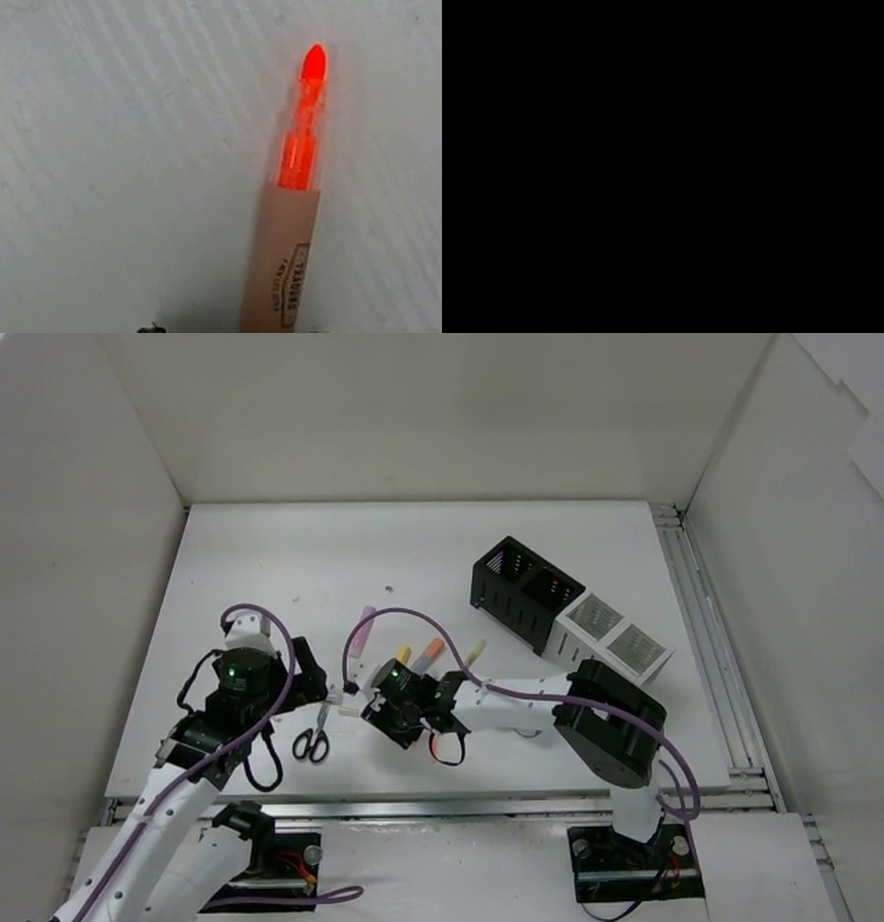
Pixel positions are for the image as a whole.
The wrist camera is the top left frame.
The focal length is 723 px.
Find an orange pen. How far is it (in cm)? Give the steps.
Pixel: (276, 270)
Endpoints: (245, 292), (300, 302)
Apparent span = sqrt((300 - 245)^2 + (302 - 292)^2) = 56 px
Real span ≈ 1.1 cm
Distance from the camera = focal length * real span / apparent span = 723 * 1.1 / 56 = 14.2 cm
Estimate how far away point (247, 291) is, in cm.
14.7
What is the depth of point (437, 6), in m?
0.13
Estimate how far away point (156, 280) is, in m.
0.15
